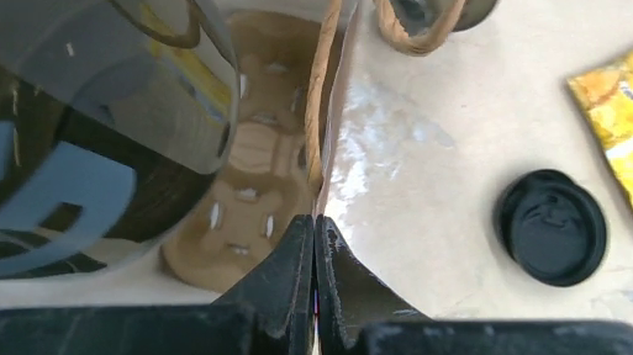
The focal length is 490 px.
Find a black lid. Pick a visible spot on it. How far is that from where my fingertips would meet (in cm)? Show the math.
Where the fingertips would meet: at (314, 226), depth ≈ 14.9 cm
Black lid: at (549, 222), depth ≈ 42.9 cm
Forward = object depth − fingertip depth = 42.9 − 14.9 = 28.0 cm
Right of the fingertips ≈ 20.6 cm
Down from the fingertips ≈ 3.1 cm
Total distance = √(forward² + right² + down²) = √(28.0² + 20.6² + 3.1²) = 34.9 cm
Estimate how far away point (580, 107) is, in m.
0.464
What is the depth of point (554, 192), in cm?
43.6
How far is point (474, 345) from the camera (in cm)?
3.2
